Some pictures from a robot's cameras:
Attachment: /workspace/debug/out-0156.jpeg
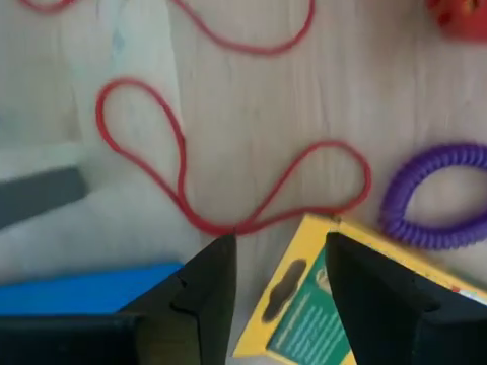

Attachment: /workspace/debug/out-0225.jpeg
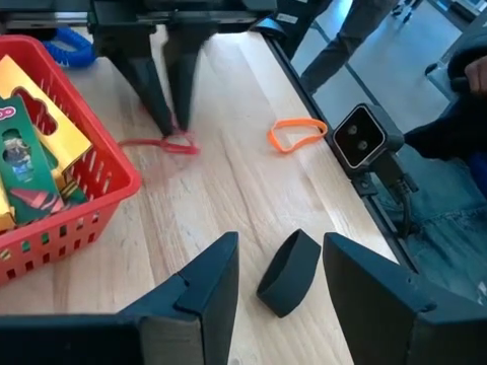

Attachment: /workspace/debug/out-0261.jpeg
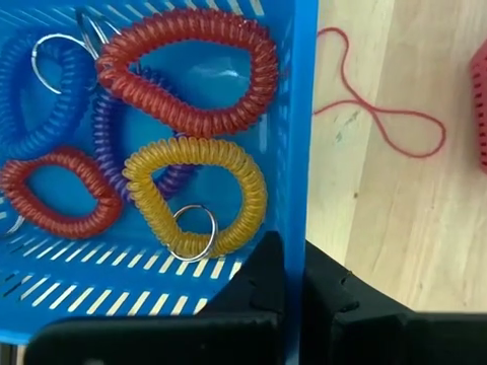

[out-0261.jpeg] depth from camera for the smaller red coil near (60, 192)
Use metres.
The smaller red coil near (60, 192) sits about 0.223 m away.
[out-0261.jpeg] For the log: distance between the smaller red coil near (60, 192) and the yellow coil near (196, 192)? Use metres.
Best guess: 0.096 m.
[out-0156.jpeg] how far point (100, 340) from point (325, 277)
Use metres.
I get 0.127 m.
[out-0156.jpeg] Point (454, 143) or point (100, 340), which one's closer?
The nearer one is point (100, 340).
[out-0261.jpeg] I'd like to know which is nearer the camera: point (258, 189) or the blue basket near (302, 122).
The blue basket near (302, 122) sits closer.
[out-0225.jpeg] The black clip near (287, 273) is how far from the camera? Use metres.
I'd say 0.185 m.
